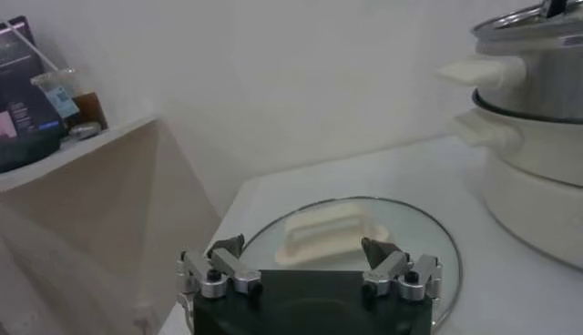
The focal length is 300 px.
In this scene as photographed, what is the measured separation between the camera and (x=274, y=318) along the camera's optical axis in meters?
0.13

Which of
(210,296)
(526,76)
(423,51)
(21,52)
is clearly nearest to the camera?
(210,296)

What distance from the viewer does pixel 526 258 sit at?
301mm

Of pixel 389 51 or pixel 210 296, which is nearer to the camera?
pixel 210 296

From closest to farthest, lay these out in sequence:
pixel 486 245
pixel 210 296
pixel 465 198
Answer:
pixel 210 296 → pixel 486 245 → pixel 465 198

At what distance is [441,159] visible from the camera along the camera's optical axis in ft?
1.74

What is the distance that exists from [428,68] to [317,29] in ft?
0.75

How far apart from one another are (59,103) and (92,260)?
539 millimetres

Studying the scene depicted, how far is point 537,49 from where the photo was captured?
229 millimetres

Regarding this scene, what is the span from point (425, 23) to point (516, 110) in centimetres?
36.0

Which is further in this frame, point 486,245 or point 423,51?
point 423,51

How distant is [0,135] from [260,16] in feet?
2.16

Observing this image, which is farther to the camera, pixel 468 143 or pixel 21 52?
pixel 21 52

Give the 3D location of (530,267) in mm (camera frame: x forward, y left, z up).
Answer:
(291, -233, -96)

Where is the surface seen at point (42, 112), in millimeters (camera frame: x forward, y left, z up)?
(656, 555, 125)

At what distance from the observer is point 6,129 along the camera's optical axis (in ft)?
2.23

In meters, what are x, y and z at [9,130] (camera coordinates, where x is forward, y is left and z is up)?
(0.680, 0.650, 0.088)

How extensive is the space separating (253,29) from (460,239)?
0.51m

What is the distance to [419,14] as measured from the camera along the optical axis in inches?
21.35

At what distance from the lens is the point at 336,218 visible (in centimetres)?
34.5

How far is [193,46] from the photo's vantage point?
0.61 meters

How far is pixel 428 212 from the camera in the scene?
0.41 metres

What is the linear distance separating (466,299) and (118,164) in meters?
0.77
